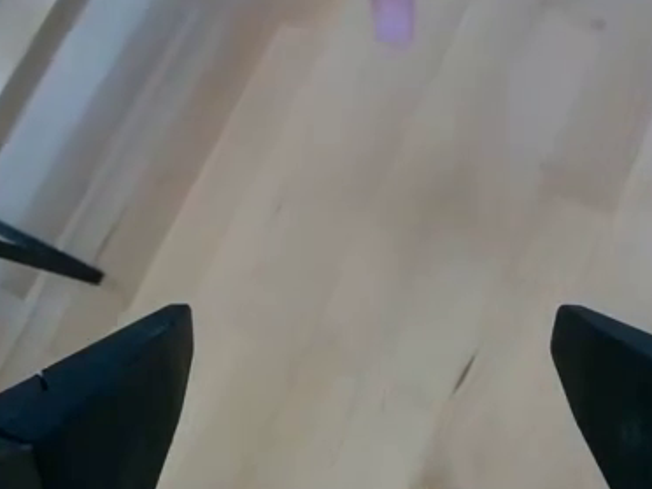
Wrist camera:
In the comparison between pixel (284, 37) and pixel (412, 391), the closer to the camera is pixel (412, 391).
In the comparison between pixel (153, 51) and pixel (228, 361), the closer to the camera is pixel (228, 361).
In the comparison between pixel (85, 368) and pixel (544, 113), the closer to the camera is pixel (85, 368).
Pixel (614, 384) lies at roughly 3.4 inches from the camera.
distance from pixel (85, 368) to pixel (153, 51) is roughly 18.6 inches
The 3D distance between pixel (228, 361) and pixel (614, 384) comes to 12.8 inches.
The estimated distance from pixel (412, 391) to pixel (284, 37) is 11.5 inches.
